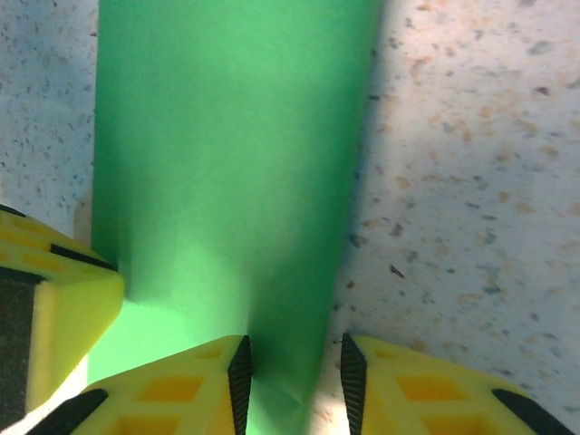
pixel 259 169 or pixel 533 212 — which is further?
pixel 259 169

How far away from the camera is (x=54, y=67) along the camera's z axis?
0.405ft

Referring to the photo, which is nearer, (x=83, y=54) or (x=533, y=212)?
(x=533, y=212)

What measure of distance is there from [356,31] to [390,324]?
0.071m

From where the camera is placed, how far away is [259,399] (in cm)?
10.6

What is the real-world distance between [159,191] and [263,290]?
1.80 inches

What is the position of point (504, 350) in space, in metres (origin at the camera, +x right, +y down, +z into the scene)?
(0.048, 0.029, 0.079)

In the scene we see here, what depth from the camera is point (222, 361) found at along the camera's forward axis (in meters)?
0.075

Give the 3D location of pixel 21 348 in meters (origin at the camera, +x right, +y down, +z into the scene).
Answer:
(-0.062, 0.029, 0.081)

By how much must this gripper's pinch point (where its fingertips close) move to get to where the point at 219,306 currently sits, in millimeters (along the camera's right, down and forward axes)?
(-23, -9, 14)

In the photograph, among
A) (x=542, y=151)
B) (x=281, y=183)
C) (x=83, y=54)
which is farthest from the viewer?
(x=83, y=54)

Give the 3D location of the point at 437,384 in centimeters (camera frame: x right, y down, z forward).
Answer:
(2.9, 3.2, 6.9)

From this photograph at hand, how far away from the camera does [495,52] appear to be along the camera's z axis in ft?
0.237

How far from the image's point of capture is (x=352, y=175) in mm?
87

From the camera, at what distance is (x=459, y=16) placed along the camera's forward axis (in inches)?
2.91

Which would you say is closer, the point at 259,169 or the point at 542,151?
the point at 542,151

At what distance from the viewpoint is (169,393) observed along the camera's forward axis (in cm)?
7.0

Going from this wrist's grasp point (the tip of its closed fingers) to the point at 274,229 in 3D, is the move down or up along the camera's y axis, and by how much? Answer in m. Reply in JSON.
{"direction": "up", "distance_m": 0.032}

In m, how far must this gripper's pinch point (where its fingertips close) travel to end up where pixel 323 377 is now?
0.013

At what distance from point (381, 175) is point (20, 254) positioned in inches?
3.67

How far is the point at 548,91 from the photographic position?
2.75 inches

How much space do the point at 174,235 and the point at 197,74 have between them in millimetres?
48

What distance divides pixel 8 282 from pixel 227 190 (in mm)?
54

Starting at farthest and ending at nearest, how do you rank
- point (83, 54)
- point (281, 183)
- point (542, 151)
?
1. point (83, 54)
2. point (281, 183)
3. point (542, 151)

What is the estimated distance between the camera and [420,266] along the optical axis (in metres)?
0.084

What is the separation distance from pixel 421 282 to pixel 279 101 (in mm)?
57

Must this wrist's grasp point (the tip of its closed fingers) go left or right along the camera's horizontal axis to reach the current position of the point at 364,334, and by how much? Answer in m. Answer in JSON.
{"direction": "right", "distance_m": 0.018}
